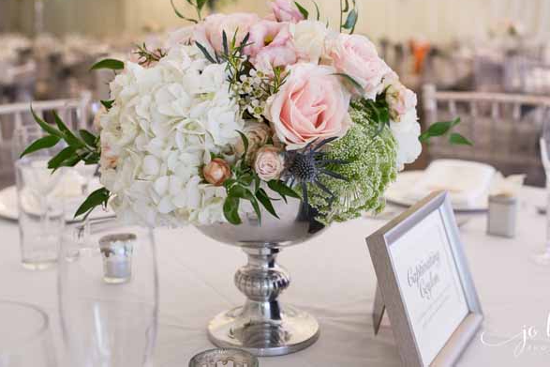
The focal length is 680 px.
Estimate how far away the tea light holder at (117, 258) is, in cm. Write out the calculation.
Opposite edges: (117, 233), (117, 284)
Real size ≈ 4.7 cm
Size in pixels = 284 − 233 = 51 px
Distance from the camera = focal length × real size / size in pixels = 680 × 4.7 / 51 = 62.7 cm
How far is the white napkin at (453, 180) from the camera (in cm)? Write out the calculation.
Opposite edges: (417, 184), (491, 184)
Real size ≈ 17.9 cm
Size in pixels = 491 − 417 = 74 px
Distance from the camera = focal length × real size / size in pixels = 680 × 17.9 / 74 = 164.5 cm
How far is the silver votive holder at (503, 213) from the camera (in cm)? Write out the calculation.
Opposite edges: (502, 193), (502, 237)
Real size ≈ 9.0 cm
Size in pixels = 237 − 193 = 44 px
Distance from the camera = focal length × real size / size in pixels = 680 × 9.0 / 44 = 139.1 cm
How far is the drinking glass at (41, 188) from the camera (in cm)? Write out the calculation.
Opposite edges: (37, 125), (37, 269)
Real size ≈ 26.9 cm
Size in pixels = 269 − 125 = 144 px
Distance from the camera = focal length × real size / size in pixels = 680 × 26.9 / 144 = 127.0 cm
